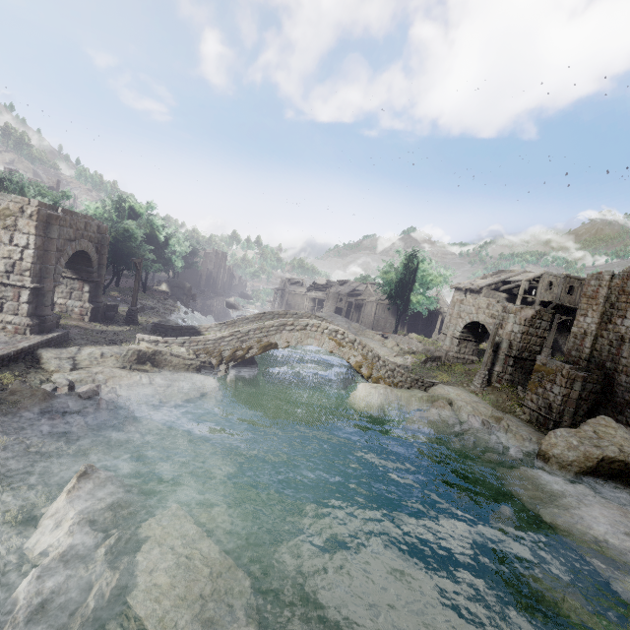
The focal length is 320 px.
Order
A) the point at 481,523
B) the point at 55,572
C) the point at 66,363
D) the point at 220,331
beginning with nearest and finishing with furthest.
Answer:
the point at 55,572 → the point at 481,523 → the point at 66,363 → the point at 220,331

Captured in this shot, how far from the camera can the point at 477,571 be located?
905 cm

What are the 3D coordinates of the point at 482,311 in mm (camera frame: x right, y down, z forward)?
(13845, -284, 25984)

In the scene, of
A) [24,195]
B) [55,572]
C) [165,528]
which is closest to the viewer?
[55,572]

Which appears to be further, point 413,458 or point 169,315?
point 169,315

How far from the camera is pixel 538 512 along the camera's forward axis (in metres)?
11.6

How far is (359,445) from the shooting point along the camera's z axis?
50.6 ft

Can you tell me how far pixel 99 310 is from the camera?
67.7 feet

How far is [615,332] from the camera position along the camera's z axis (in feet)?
57.0

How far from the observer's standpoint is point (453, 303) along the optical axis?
29.3 m

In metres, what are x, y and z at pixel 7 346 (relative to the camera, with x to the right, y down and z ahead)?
(-12.47, 1.26, 12.77)

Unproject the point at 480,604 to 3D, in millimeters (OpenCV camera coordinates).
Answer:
(4245, 7420, 8062)

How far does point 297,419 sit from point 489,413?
11761 millimetres

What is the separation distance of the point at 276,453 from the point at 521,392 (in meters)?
17.1

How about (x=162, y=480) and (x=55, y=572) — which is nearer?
(x=55, y=572)

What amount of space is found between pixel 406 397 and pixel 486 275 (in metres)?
27.7

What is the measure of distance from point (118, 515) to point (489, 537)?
1112 centimetres

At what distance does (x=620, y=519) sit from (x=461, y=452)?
5855mm

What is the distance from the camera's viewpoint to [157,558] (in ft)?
23.8

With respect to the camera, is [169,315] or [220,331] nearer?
[220,331]

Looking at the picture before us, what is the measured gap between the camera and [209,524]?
8.84 metres

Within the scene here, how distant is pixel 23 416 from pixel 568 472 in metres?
20.5

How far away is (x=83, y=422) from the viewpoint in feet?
34.8
